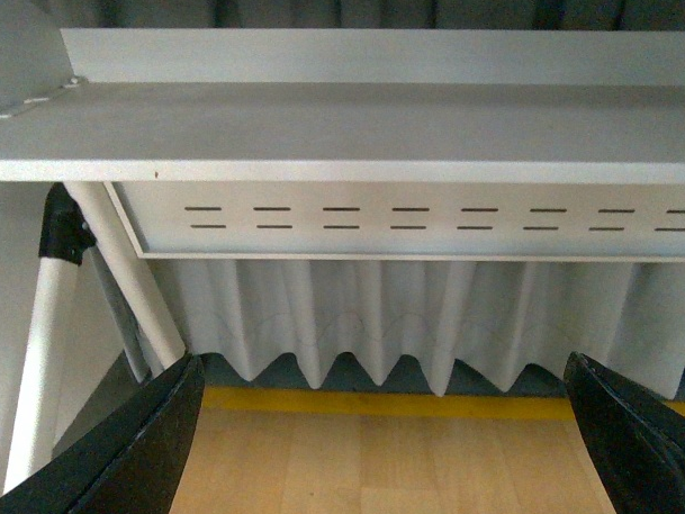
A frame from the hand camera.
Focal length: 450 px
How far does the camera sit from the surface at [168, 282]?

Around 70 centimetres.

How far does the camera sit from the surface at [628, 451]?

Around 8 centimetres.

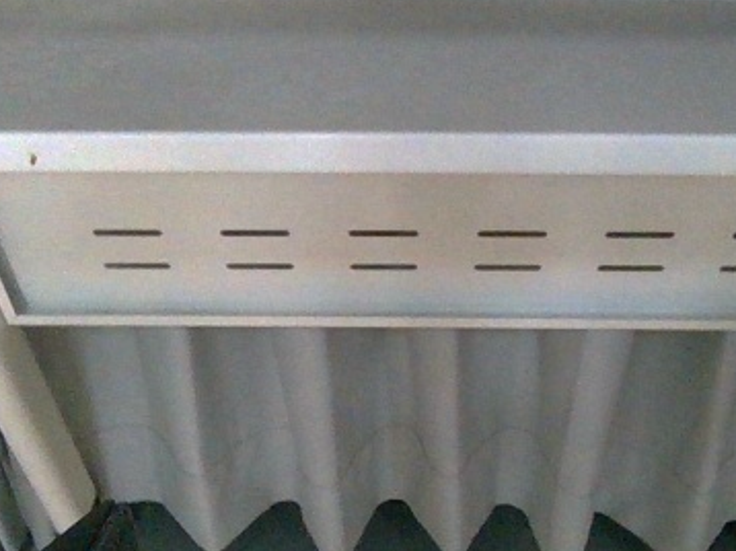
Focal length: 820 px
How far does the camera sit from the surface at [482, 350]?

Around 66 centimetres.

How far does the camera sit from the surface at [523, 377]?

Around 67 centimetres.

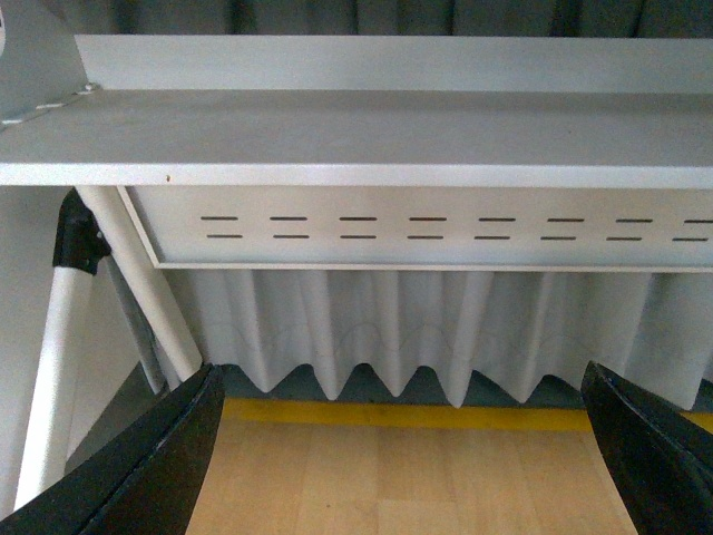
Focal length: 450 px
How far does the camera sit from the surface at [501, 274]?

Around 69 centimetres.

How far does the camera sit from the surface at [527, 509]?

Around 66 centimetres.

